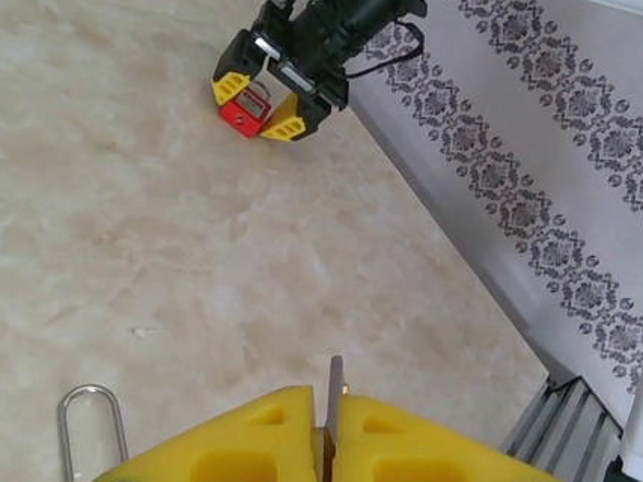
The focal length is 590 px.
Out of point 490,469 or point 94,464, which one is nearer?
point 490,469

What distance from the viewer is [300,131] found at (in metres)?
0.544

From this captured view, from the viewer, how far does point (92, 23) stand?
20.06 inches

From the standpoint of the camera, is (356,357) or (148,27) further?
(148,27)

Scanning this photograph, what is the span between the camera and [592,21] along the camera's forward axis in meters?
0.631

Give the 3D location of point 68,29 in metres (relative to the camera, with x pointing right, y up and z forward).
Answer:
(-0.212, 0.177, 0.485)

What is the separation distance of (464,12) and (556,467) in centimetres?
51.4

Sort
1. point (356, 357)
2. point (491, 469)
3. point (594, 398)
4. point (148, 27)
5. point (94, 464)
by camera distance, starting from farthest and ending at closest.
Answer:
point (594, 398) > point (148, 27) > point (356, 357) > point (94, 464) > point (491, 469)

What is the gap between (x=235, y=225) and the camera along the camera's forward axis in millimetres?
477

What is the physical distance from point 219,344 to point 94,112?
0.204 meters

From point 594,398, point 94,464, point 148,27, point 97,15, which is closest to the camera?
point 94,464

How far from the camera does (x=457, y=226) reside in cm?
76.4

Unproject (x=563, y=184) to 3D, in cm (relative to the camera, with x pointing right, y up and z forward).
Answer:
(28.1, 6.6, 68.2)

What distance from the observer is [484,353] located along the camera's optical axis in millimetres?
607

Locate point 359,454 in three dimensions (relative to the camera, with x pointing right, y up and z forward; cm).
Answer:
(0.5, -2.6, 7.3)

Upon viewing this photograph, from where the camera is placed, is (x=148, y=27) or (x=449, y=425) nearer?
(x=449, y=425)

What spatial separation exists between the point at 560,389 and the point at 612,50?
38.8 cm

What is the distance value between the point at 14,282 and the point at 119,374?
7.8 cm

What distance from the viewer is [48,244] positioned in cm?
35.7

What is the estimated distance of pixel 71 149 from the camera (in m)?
0.412

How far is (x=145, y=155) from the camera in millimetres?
456

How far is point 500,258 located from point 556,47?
25.8 cm

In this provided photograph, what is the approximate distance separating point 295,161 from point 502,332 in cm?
29.5
